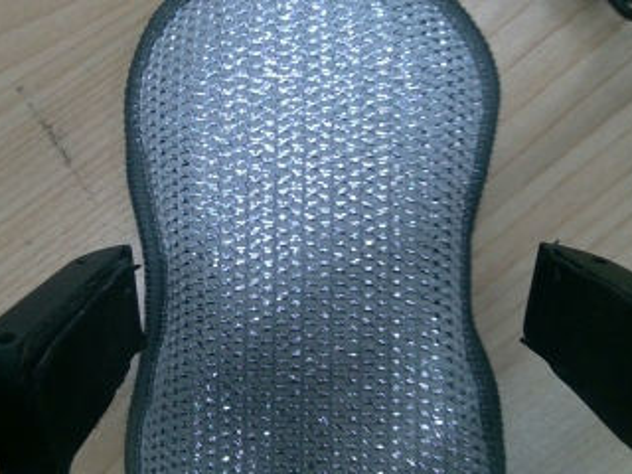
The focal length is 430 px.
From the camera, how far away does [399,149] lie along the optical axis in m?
0.108

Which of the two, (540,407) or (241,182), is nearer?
(241,182)

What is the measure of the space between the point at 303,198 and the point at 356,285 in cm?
2.5

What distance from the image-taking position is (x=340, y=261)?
0.105 meters

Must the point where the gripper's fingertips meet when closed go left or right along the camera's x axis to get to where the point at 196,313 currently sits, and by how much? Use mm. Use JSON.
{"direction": "left", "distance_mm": 30}

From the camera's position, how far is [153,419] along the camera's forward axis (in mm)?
100

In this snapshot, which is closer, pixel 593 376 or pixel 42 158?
pixel 593 376

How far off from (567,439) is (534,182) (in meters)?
0.073

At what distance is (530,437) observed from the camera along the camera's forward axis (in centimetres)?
12.4

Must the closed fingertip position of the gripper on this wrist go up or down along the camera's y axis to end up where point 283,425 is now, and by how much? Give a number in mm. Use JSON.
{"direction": "down", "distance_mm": 38}

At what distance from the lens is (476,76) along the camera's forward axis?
11.0cm

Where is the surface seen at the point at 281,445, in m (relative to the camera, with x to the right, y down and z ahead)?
(-0.008, 0.050, 0.101)

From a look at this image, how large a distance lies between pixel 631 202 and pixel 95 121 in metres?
0.157

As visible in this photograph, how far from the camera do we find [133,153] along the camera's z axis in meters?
0.107

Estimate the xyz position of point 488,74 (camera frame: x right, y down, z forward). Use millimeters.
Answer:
(43, -41, 111)

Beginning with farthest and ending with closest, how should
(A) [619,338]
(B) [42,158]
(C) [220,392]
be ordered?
(B) [42,158]
(C) [220,392]
(A) [619,338]

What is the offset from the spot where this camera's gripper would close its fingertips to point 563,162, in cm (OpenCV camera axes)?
(6.9, -2.9, 1.3)

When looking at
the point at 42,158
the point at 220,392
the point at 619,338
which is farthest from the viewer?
the point at 42,158

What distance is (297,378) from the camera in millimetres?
103

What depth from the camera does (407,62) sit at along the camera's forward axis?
10.8cm

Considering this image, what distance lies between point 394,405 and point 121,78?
0.393ft

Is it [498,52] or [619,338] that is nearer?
[619,338]

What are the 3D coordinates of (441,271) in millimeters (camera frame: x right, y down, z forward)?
(31, 8, 108)

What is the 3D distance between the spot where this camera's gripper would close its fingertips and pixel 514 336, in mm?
59

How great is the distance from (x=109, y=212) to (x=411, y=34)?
0.097 meters

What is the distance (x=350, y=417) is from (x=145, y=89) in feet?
0.317

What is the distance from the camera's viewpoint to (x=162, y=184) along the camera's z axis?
0.105m
